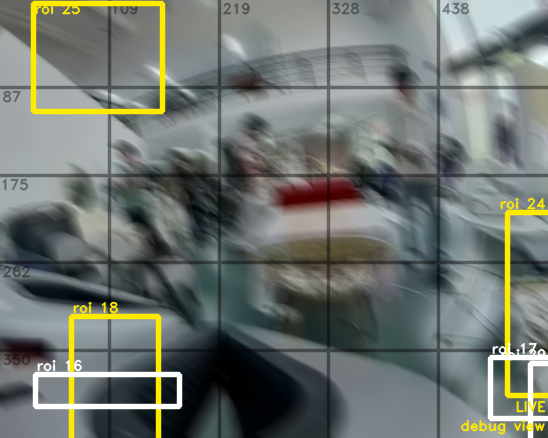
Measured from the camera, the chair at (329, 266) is 104 cm away.
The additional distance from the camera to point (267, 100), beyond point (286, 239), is 342 cm.
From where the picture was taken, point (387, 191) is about 437 cm away.
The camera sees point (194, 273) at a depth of 210 cm.
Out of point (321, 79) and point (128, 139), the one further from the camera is point (321, 79).
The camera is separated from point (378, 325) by 121 cm.
